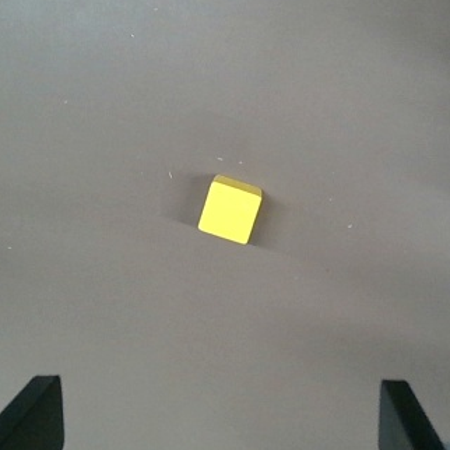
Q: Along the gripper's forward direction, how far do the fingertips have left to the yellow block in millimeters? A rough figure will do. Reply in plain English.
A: 352mm forward.
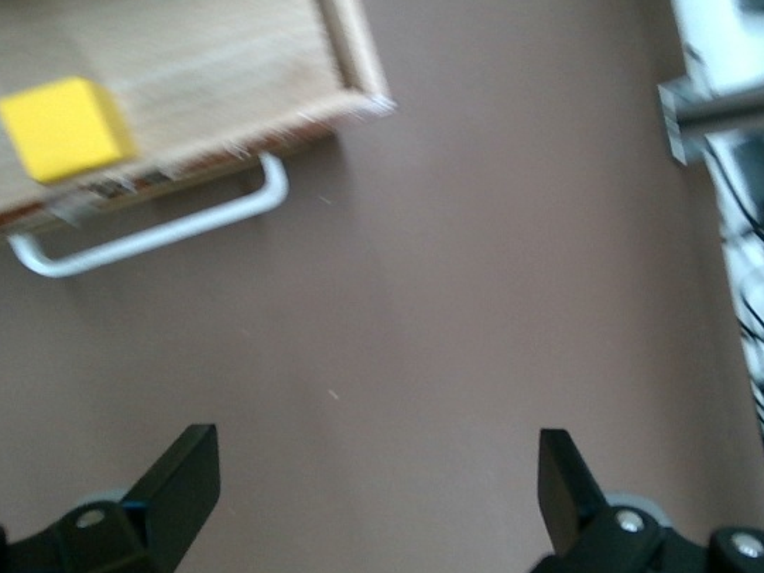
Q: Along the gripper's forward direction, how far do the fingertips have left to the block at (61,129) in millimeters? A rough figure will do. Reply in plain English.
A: 162mm forward.
